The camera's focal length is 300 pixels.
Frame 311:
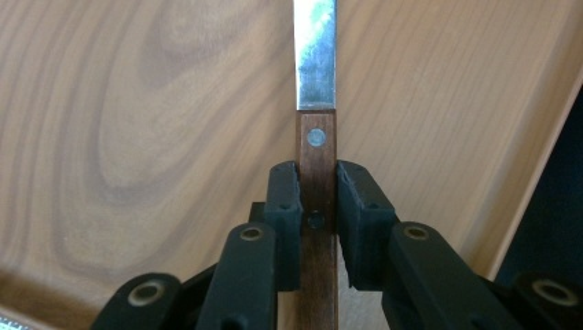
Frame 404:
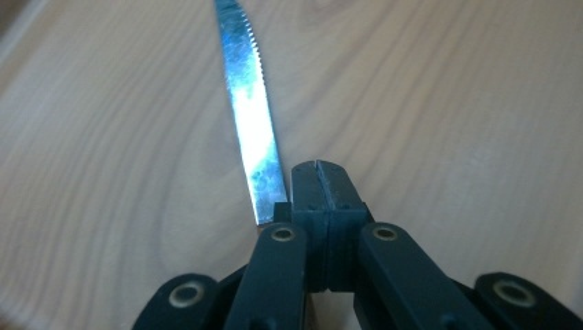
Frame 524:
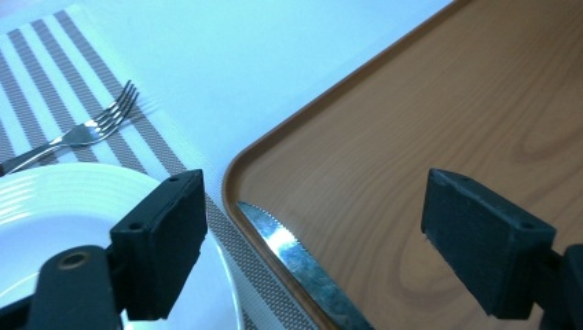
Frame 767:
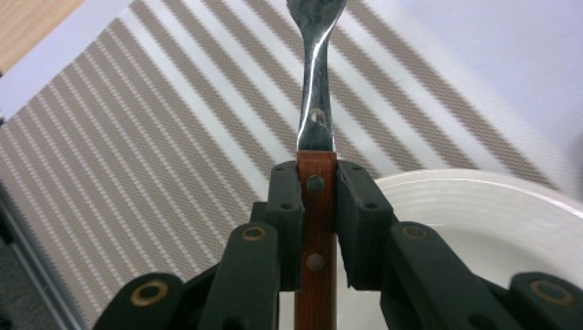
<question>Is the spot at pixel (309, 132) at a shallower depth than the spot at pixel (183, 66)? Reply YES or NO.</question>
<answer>YES.</answer>
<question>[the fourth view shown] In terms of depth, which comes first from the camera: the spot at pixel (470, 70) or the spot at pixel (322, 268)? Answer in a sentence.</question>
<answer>Looking at the spot at pixel (470, 70) and the spot at pixel (322, 268), what sits nearer the lens is the spot at pixel (322, 268).</answer>
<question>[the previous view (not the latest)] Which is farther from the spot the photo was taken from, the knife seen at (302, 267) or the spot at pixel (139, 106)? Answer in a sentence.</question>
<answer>In terms of distance to the camera, between the knife seen at (302, 267) and the spot at pixel (139, 106) the larger belongs to the spot at pixel (139, 106).</answer>
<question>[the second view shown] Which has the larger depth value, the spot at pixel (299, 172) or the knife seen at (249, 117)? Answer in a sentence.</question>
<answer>Ranking the spot at pixel (299, 172) and the knife seen at (249, 117) by depth, the farther comes out as the knife seen at (249, 117).</answer>
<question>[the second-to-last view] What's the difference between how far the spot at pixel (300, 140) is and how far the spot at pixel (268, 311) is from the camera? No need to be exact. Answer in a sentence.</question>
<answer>Subtracting the depth of the spot at pixel (268, 311) from that of the spot at pixel (300, 140) gives 5 centimetres.</answer>
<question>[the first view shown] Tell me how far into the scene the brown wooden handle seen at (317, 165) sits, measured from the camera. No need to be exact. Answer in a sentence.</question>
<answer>In camera coordinates, the brown wooden handle seen at (317, 165) has a depth of 9 centimetres.</answer>
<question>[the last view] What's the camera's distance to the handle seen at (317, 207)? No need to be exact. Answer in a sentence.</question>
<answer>The handle seen at (317, 207) appears at a camera distance of 9 centimetres.</answer>
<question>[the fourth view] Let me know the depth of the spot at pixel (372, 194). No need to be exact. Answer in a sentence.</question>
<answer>The z-distance from the camera to the spot at pixel (372, 194) is 8 centimetres.</answer>
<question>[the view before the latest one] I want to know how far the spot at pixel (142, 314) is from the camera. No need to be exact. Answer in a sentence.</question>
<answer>The depth of the spot at pixel (142, 314) is 7 centimetres.</answer>
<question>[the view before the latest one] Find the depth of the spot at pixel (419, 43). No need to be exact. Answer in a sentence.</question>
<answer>The spot at pixel (419, 43) has a depth from the camera of 25 centimetres.</answer>
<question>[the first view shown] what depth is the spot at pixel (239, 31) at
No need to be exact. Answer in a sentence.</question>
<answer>The camera is separated from the spot at pixel (239, 31) by 11 centimetres.</answer>
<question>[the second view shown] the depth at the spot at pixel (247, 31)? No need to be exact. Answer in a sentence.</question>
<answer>By my estimate, the spot at pixel (247, 31) is 13 centimetres from the camera.</answer>
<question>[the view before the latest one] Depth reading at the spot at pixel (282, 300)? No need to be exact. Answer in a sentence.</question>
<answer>The z-distance from the camera to the spot at pixel (282, 300) is 16 centimetres.</answer>
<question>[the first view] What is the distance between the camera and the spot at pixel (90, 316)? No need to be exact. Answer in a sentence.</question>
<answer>Relative to the camera, the spot at pixel (90, 316) sits at a depth of 11 centimetres.</answer>
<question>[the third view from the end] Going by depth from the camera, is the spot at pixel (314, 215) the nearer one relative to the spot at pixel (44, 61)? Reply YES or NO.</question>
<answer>YES.</answer>
